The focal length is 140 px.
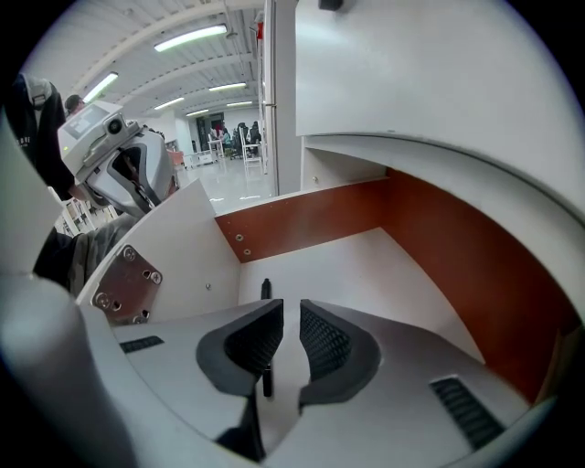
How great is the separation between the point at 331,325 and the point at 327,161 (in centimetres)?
18.8

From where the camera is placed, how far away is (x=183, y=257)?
0.106 m

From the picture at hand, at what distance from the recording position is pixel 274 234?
21.9 centimetres

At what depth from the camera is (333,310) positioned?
8.6 cm

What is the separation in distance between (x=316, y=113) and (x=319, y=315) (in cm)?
15.9

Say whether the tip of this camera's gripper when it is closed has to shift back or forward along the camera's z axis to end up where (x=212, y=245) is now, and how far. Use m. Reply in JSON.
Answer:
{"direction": "forward", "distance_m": 0.056}

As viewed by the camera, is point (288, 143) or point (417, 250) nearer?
point (417, 250)

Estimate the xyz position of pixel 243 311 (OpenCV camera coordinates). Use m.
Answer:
(-0.030, 0.051, 0.079)

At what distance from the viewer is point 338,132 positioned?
0.076m

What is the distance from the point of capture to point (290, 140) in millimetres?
799

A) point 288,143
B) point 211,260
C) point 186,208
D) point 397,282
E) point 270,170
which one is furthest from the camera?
point 270,170

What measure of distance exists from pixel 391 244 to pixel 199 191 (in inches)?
12.58

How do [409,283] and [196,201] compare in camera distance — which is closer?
[196,201]

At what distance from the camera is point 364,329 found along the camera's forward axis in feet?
0.193

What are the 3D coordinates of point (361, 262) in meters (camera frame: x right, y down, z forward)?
(0.116, 0.050, 0.211)

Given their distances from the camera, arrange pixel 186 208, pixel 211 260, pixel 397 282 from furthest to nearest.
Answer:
1. pixel 397 282
2. pixel 211 260
3. pixel 186 208

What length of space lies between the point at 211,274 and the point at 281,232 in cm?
11.9

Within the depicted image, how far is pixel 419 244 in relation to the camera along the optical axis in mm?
175

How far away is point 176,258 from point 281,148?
3.020ft

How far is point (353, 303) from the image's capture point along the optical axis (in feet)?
0.550

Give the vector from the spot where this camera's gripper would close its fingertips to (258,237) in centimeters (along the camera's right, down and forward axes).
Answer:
(-4.5, -4.5, 10.9)

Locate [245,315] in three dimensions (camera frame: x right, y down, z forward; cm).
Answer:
(-2.7, 5.0, 7.3)

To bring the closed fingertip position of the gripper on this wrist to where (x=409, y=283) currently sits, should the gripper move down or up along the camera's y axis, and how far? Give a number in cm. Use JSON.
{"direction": "down", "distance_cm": 2.6}

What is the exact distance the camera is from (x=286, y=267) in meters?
0.226

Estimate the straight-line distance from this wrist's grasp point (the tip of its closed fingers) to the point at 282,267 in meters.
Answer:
0.121

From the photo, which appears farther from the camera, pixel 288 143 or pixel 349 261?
pixel 288 143

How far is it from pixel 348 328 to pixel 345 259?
0.171 meters
